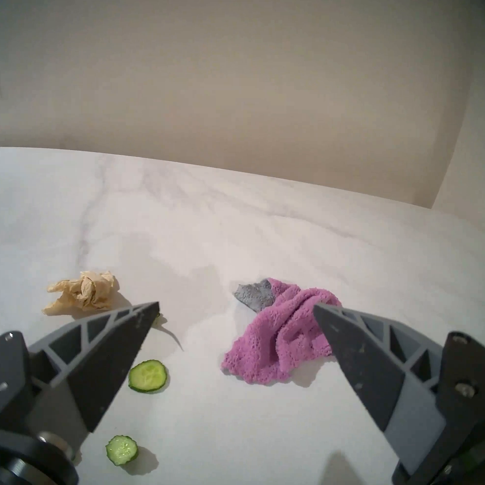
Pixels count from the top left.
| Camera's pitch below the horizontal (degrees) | 30 |
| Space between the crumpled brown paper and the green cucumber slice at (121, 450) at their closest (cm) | 13 |
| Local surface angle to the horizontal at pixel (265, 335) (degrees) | 42 |
